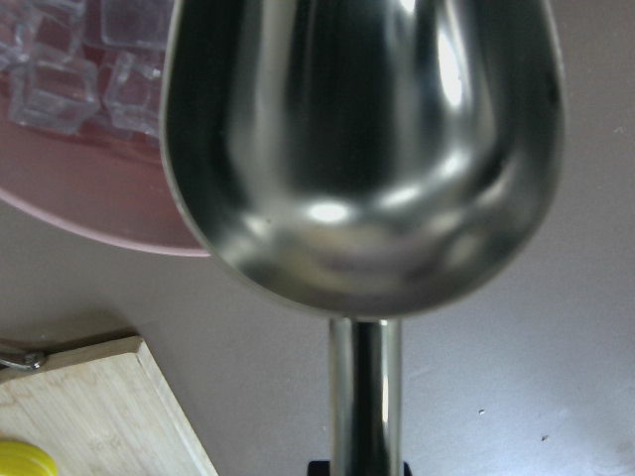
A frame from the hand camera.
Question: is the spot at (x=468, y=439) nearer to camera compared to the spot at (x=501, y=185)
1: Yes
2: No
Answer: 2

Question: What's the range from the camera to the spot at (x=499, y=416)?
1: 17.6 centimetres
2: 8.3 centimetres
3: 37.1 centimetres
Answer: 3

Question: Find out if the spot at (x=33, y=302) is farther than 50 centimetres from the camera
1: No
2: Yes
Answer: 1

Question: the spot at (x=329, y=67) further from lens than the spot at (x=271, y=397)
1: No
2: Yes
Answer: 1

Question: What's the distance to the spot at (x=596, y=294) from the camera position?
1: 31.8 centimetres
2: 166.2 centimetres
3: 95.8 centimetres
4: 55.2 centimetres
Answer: 1

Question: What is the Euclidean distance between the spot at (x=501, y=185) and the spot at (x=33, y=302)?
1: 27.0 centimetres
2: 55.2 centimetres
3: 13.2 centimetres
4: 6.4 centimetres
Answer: 1

